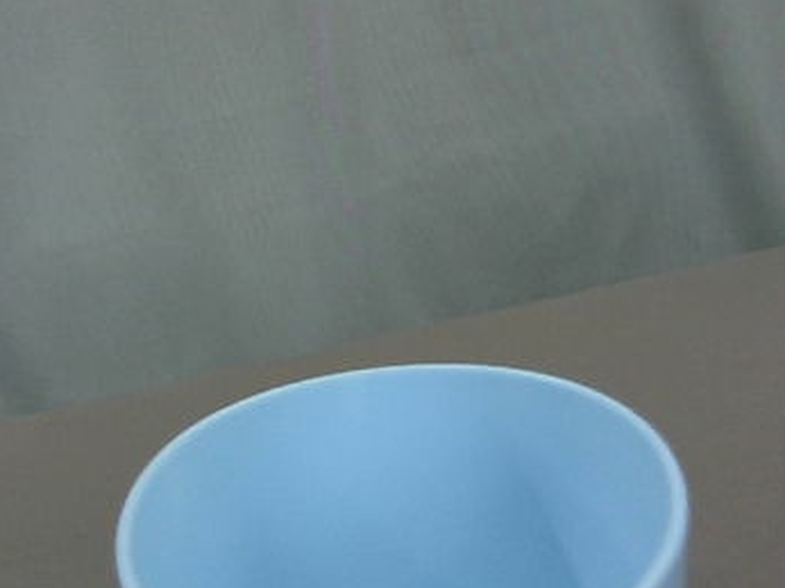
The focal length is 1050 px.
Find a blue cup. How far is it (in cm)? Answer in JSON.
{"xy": [420, 539], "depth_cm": 18.5}
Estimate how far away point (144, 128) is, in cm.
106.2
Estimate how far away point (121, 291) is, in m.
1.084
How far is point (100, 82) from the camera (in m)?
1.053
